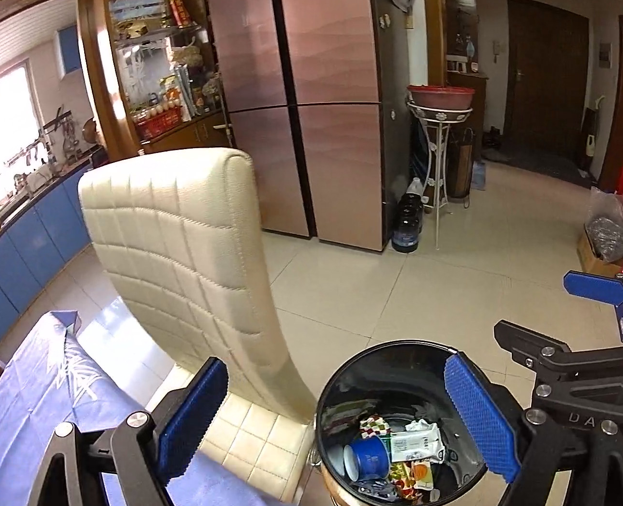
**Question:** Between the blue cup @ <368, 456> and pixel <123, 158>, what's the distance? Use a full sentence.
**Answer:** As the crow flies, the blue cup @ <368, 456> to pixel <123, 158> is 1937 mm.

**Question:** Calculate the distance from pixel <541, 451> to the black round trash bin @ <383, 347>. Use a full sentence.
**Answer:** In the real scene, pixel <541, 451> and the black round trash bin @ <383, 347> are separated by 323 mm, point to point.

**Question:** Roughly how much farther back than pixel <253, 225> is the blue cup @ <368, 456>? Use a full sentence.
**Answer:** The depth of the blue cup @ <368, 456> minus the depth of pixel <253, 225> comes out to 112 mm.

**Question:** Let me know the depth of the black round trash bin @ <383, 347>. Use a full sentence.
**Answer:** The distance from the camera to the black round trash bin @ <383, 347> is 358 mm.

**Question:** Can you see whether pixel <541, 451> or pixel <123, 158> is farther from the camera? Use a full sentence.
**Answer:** Between pixel <541, 451> and pixel <123, 158>, the object deeper in the scene is pixel <123, 158>.

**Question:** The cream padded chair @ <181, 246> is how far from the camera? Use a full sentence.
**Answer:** Measured from the camera, the cream padded chair @ <181, 246> is 302 mm away.

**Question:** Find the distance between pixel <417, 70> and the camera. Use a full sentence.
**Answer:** From the viewpoint of this photo, pixel <417, 70> is 1398 mm away.

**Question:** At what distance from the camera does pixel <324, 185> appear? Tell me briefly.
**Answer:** Measured from the camera, pixel <324, 185> is 1459 mm away.

